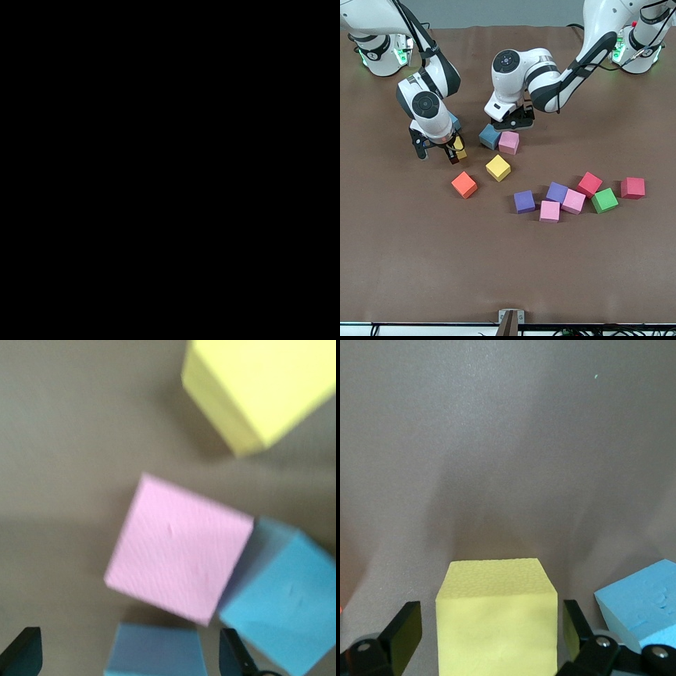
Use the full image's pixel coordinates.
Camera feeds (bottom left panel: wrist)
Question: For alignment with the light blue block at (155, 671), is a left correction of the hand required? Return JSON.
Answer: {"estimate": false}

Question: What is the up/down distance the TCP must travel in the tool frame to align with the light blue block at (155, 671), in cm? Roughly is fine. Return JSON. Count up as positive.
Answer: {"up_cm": -2}

